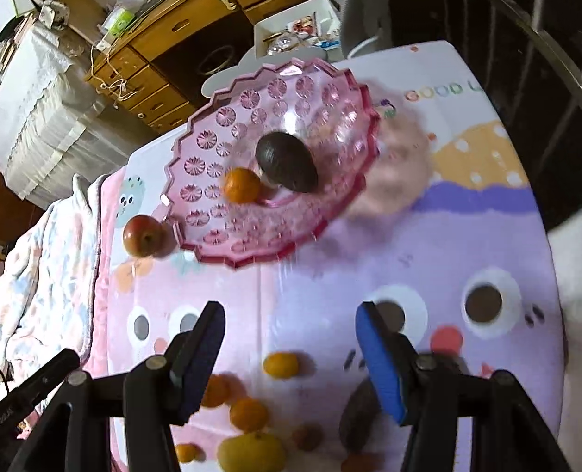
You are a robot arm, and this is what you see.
* **the point at x=384, y=251 distance from lens (millimeters):** 279
* **the point at x=310, y=134 distance from lens (millimeters):** 352
* **the point at x=459, y=439 distance from lens (millimeters):** 187
* **the point at x=196, y=273 distance from lens (millimeters):** 372
* **the point at x=391, y=67 distance from lens (millimeters):** 340
* **the point at x=347, y=255 distance from lens (millimeters):** 295
* **the point at x=398, y=325 depth (millimeters):** 252
* **Distance (the point at x=384, y=251, the point at x=459, y=439) (millimeters):** 219
